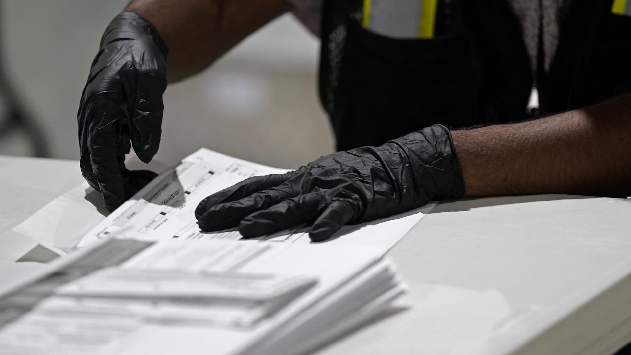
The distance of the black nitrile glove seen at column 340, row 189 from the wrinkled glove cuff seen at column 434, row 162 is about 92 millimeters.
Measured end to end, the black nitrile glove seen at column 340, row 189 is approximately 218 millimeters.
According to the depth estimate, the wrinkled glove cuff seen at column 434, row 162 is 671 millimeters from the camera.
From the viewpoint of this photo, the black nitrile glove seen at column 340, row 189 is 634 millimeters away.
